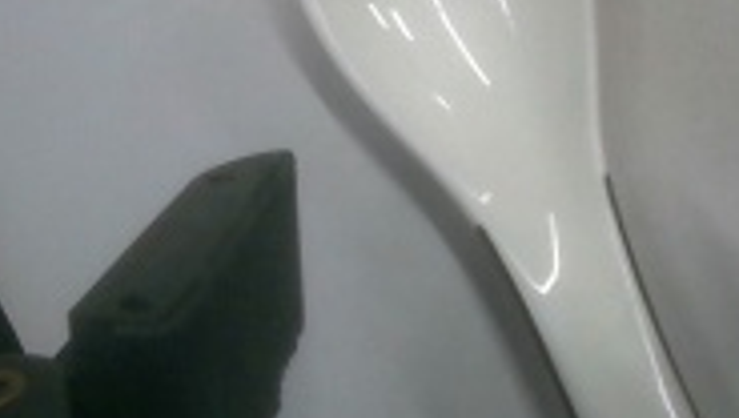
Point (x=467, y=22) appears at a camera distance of 13.3 cm.
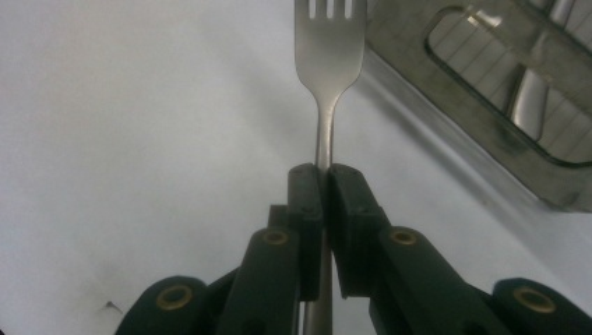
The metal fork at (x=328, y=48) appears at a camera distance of 8.5 cm.
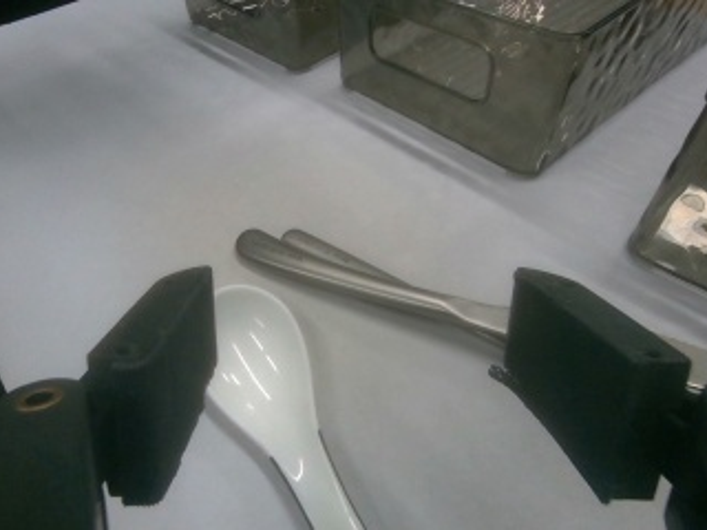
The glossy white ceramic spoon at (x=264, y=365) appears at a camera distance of 19.1 cm.
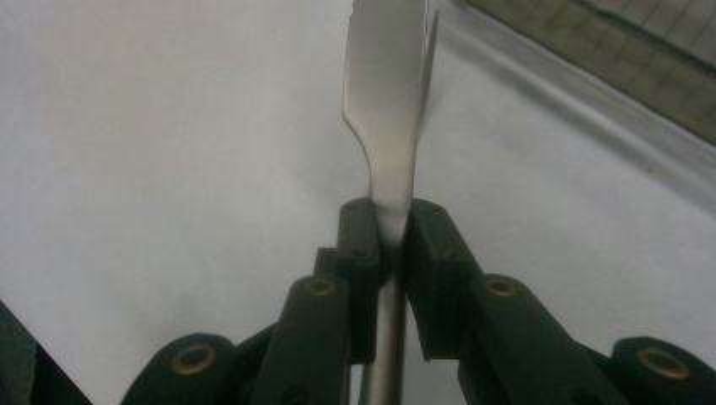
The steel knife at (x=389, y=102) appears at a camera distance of 9.3 cm.
